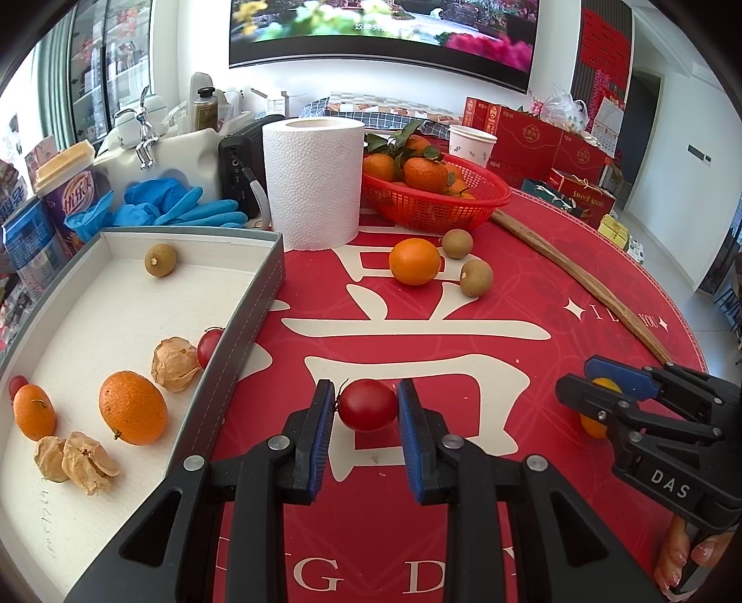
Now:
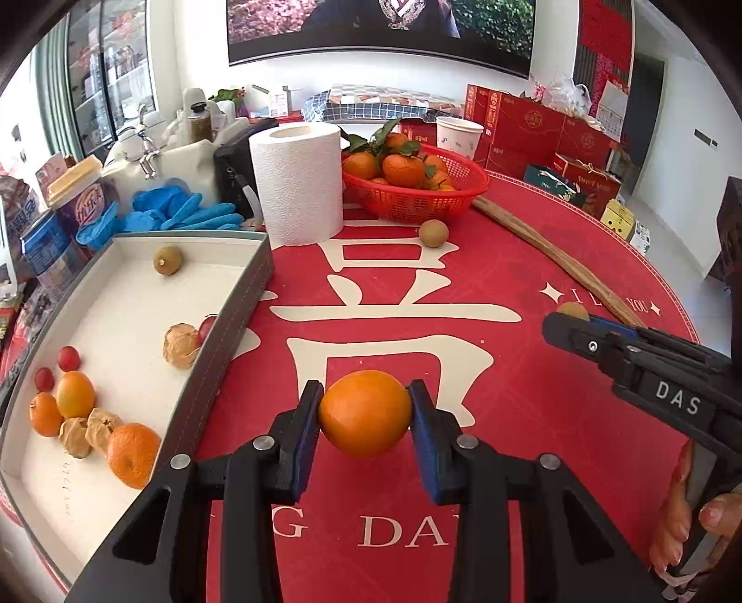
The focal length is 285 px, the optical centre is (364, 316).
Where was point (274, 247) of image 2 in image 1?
[285, 250]
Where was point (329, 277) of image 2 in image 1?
[349, 287]
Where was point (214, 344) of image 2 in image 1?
[222, 359]
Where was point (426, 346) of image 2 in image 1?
[461, 366]
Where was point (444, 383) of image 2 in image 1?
[484, 406]
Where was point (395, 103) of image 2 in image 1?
[393, 113]
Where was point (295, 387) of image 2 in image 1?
hidden
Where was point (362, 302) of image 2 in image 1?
[388, 316]
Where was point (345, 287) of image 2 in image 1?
[368, 298]
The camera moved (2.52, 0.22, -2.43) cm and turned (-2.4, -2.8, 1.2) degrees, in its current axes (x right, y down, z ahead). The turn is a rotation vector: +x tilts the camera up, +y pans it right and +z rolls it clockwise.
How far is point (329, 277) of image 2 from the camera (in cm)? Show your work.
In image 1: (349, 287)
Lens distortion: small
With the camera's turn undone = (349, 287) rotated by (2.4, 2.8, -1.2) degrees = (362, 275)
Parallax in x = 362 - 329 = 33 px
Pixels from centre = 362 - 364 = -2 px
Depth = (focal length * move right - pixels from centre * move ahead) / parallax = (285 * 2.52 - (-2) * (-2.43)) / 33 = (718.2 - 4.86) / 33 = 713.34 / 33 = 21.6 cm
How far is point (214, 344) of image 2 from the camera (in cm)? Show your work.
In image 1: (222, 359)
Lens distortion: too large to triangulate
Depth ~ 14.3 cm
